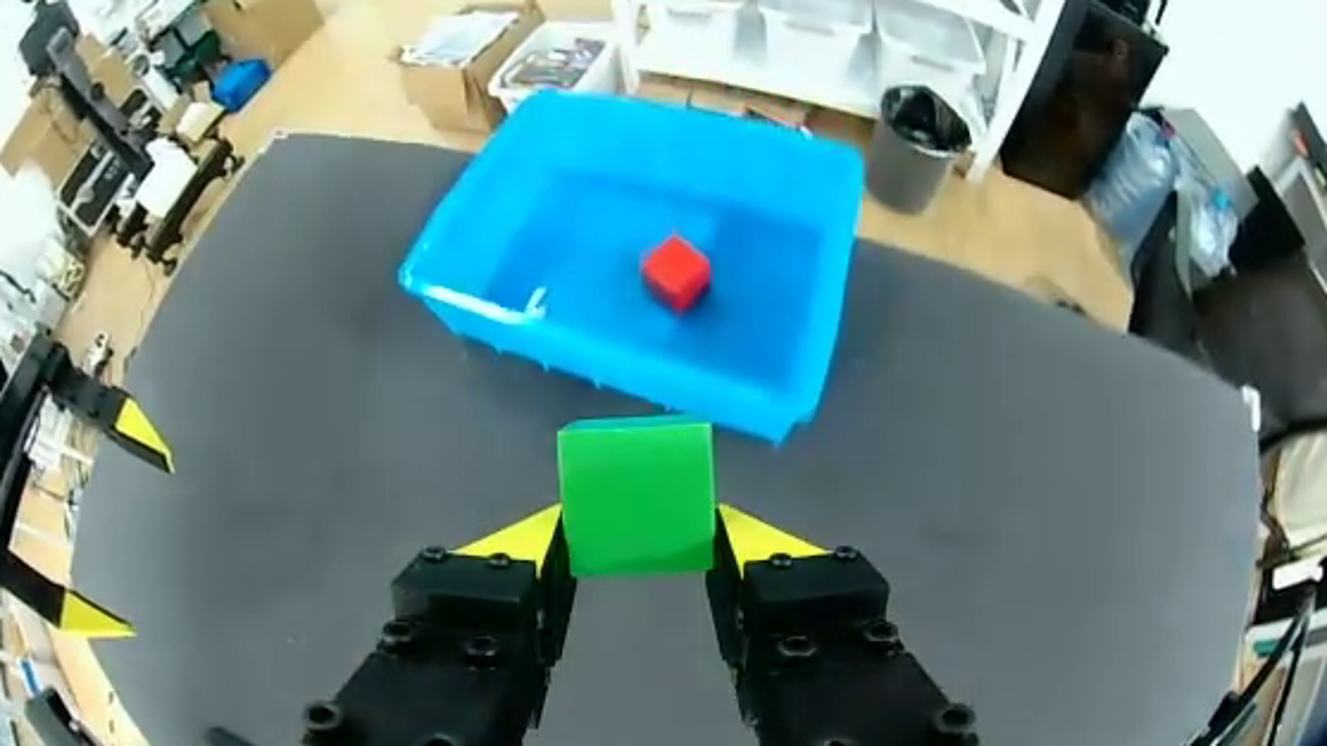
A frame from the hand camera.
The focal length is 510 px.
Input: Which of the red cube at pixel x=677, y=272 or the green cube at pixel x=634, y=475 could a straight wire from the camera reach using the shorter length?
(A) the red cube (B) the green cube
Output: B
Input: A rope from the camera is just long enough to reach the green cube at pixel x=634, y=475. Would it reach the red cube at pixel x=677, y=272 too?
(A) no (B) yes
Output: A
